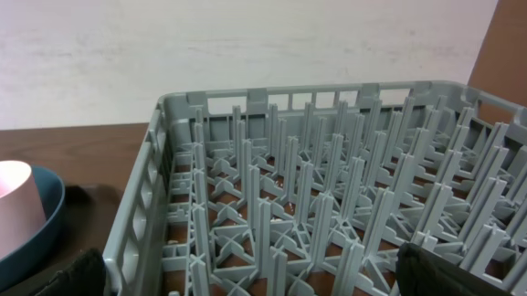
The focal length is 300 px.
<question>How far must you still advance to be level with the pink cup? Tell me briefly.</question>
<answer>Roughly 0.138m.</answer>
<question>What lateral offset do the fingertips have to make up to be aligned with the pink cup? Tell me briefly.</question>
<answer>Around 0.212m left.</answer>
